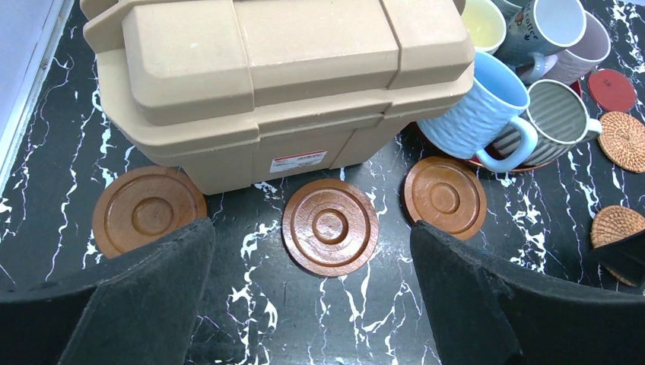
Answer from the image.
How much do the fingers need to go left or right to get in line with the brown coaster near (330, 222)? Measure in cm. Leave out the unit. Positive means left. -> -1.8
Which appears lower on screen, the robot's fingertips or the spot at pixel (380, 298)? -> the spot at pixel (380, 298)
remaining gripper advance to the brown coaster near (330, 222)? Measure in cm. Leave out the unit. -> 12.4
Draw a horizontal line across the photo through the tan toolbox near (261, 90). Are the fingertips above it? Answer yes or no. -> no
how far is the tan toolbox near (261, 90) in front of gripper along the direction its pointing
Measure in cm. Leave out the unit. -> 7.3
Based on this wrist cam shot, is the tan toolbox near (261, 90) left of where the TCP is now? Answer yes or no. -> yes
